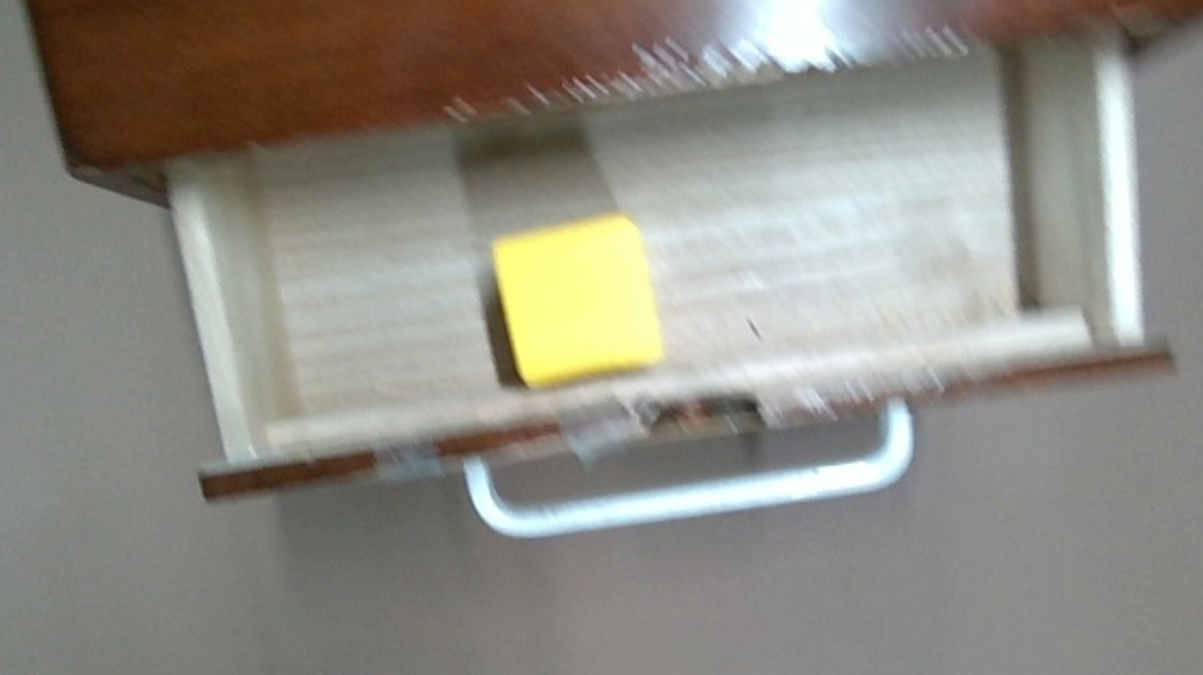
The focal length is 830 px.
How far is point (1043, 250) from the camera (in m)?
0.330
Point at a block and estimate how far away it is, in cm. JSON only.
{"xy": [575, 297], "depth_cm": 28.6}
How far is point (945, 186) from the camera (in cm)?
33.6
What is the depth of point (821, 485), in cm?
34.4
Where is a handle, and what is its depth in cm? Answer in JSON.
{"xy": [693, 496], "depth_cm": 34.9}
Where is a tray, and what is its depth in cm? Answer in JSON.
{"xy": [823, 227], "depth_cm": 33.5}
